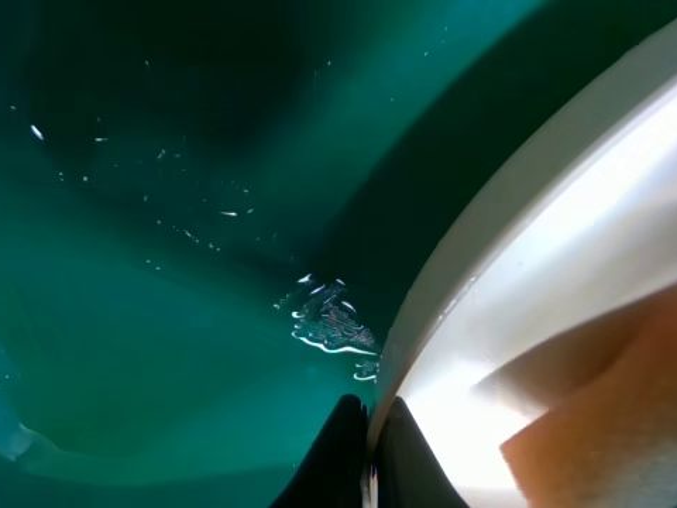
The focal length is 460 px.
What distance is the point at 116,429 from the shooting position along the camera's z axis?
0.128 metres

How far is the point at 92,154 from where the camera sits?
7.2cm

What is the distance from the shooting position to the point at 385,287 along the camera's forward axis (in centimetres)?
10.0

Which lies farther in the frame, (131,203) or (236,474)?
(236,474)

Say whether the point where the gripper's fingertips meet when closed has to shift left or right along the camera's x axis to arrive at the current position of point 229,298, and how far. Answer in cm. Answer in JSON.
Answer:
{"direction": "left", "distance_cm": 2.8}

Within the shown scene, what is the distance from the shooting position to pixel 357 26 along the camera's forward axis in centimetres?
6.3

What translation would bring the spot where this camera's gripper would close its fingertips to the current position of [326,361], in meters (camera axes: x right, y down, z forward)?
(-0.009, -0.007, 0.021)

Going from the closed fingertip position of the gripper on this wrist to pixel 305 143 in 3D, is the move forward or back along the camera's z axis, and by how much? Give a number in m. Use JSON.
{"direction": "back", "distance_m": 0.020}

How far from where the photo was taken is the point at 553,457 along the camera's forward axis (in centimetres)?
9.0

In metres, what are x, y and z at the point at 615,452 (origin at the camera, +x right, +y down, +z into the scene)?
(0.054, 0.039, 0.085)

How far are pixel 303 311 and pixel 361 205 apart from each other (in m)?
0.031

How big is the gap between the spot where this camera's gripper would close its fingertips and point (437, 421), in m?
0.027

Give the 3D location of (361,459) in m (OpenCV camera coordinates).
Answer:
(0.004, 0.032, 0.070)

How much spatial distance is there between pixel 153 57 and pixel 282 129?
2.0cm

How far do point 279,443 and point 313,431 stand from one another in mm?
12

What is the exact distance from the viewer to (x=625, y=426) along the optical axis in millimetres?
86

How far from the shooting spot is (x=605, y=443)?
0.283 feet

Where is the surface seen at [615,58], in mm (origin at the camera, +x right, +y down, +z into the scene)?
(45, -32, 71)

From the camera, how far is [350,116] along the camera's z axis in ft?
0.237

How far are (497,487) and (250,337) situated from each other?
0.292ft

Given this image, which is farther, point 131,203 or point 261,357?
point 261,357

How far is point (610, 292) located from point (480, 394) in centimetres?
3.8

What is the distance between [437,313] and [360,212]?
2.4cm

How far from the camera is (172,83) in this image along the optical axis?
0.066 meters

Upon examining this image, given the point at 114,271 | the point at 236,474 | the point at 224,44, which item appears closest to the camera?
the point at 224,44

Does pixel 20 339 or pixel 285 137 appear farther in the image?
pixel 20 339

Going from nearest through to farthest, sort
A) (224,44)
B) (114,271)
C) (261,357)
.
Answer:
(224,44) < (114,271) < (261,357)
